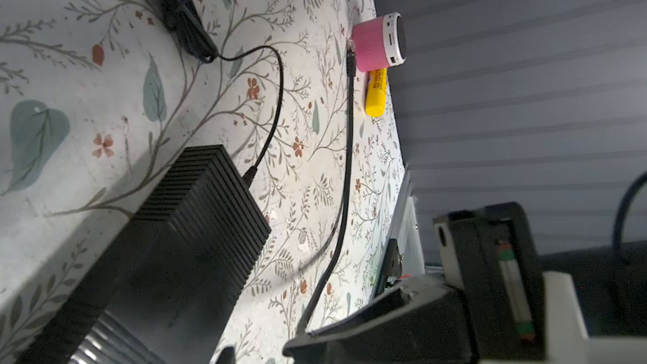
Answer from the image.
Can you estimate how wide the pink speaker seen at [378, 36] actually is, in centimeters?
Approximately 6.4 centimeters
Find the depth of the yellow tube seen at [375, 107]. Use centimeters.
Approximately 47.0 centimeters
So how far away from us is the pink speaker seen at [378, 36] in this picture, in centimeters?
Approximately 43.0 centimeters
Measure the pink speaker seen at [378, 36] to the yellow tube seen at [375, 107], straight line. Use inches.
Approximately 3.4 inches
